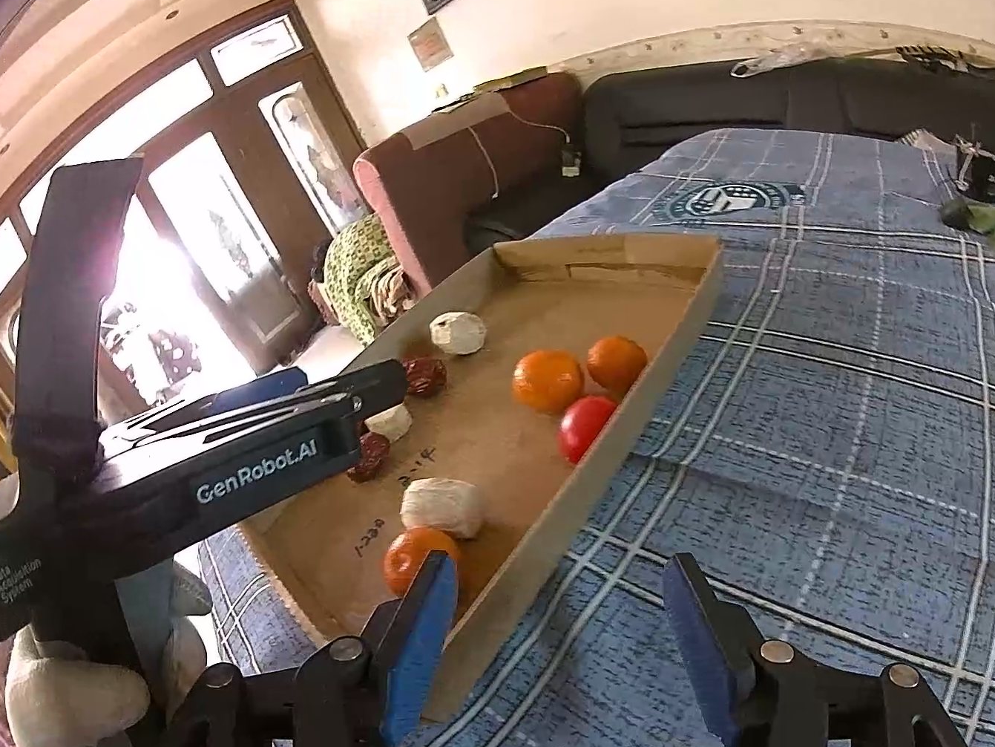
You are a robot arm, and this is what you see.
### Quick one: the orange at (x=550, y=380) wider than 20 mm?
yes

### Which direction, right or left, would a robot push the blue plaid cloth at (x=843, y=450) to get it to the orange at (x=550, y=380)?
left

